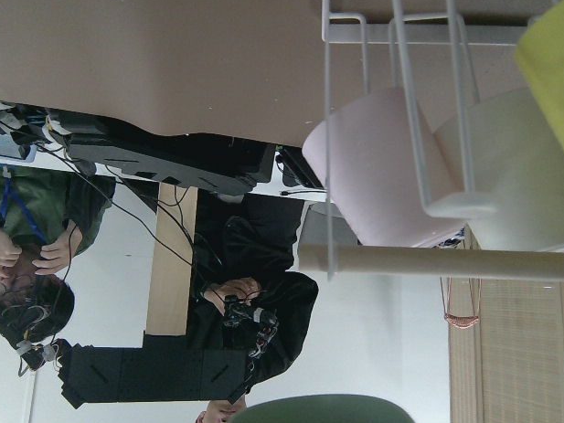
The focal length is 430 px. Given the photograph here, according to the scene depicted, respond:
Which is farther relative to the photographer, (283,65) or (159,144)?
(159,144)

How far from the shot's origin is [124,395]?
0.960 metres

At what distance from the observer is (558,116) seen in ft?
0.534

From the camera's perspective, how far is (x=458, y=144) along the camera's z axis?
23.1cm

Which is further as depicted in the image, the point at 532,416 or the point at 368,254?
the point at 532,416

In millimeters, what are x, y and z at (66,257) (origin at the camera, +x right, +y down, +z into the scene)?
(-584, 124, 1155)

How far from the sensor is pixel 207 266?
1462 mm

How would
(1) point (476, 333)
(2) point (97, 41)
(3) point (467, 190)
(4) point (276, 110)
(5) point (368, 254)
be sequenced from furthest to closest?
(1) point (476, 333)
(4) point (276, 110)
(2) point (97, 41)
(5) point (368, 254)
(3) point (467, 190)

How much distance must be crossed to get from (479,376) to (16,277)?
5.926 feet

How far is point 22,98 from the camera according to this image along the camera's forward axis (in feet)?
1.438

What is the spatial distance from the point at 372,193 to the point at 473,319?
0.677m

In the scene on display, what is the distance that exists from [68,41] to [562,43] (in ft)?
1.091

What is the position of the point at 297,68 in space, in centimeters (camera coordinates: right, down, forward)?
(1.3, -12.0, 35.8)

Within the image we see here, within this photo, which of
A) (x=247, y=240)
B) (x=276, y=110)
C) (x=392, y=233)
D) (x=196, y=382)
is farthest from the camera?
(x=247, y=240)

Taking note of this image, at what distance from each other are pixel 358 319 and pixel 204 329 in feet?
4.426

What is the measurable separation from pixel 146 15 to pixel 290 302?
4.329 feet

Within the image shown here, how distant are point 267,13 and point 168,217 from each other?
0.833 meters

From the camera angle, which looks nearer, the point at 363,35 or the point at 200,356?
the point at 363,35

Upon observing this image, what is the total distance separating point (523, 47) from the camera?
16.5 centimetres

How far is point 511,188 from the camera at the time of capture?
0.716ft

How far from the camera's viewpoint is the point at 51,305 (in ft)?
3.563

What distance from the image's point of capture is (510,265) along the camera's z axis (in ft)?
0.615

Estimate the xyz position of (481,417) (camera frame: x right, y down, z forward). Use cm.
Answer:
(84.9, 88.1, 178.9)
